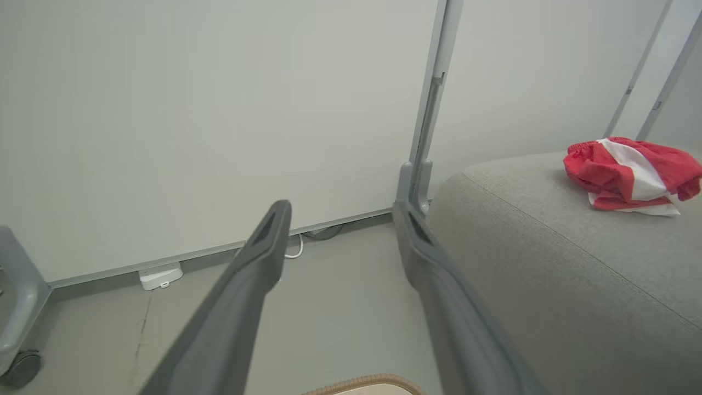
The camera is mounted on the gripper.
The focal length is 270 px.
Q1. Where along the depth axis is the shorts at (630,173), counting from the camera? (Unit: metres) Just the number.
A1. 0.371

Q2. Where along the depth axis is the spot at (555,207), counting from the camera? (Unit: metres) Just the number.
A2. 0.432

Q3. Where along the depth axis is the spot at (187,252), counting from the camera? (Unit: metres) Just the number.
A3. 0.677

